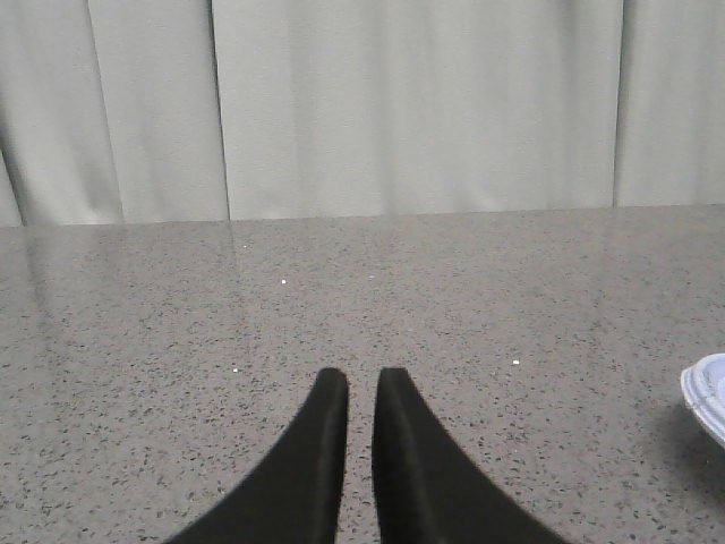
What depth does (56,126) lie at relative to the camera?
1.988ft

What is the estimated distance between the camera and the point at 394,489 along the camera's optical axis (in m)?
0.083

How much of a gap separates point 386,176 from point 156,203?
262 millimetres

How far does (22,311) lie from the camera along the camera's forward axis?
42.9 centimetres

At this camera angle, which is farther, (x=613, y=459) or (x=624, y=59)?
(x=624, y=59)

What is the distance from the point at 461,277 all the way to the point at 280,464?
392 millimetres

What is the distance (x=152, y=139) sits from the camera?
0.610 m

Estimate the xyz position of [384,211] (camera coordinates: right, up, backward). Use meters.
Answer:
(0.024, 0.043, -0.625)

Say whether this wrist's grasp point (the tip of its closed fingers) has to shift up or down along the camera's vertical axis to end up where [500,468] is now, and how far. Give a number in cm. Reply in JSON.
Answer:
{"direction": "down", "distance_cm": 6.3}

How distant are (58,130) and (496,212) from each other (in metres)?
0.487

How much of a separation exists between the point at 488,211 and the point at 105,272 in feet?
1.298

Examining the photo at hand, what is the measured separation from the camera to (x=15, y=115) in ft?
1.974

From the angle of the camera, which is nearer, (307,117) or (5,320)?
(5,320)

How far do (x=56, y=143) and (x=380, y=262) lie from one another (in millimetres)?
389

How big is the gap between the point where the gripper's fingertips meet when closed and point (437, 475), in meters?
0.042

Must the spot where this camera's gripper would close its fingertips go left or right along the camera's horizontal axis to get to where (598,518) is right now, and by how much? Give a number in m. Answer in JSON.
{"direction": "right", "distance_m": 0.092}

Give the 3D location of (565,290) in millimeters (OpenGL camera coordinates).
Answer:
(153, -31, -424)

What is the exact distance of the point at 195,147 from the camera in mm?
613

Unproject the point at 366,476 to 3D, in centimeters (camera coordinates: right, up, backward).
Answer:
(0.1, -9.9, -24.5)

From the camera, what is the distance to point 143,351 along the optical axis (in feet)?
1.182

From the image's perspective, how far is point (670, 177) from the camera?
0.628m

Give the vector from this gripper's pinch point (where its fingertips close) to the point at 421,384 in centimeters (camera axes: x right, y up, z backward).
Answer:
(3.3, -4.2, -19.5)

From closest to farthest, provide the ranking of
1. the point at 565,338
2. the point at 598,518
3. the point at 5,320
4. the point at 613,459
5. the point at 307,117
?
1. the point at 598,518
2. the point at 613,459
3. the point at 565,338
4. the point at 5,320
5. the point at 307,117

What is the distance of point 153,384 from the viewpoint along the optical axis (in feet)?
1.061

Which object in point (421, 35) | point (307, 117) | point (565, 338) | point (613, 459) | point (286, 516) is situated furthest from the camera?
point (307, 117)

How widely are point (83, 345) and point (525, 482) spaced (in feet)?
0.951

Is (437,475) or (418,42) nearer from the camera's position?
(437,475)
